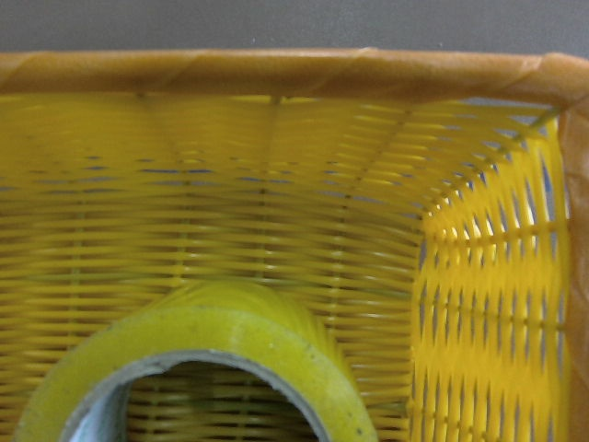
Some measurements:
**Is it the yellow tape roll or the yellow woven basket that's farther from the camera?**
The yellow woven basket

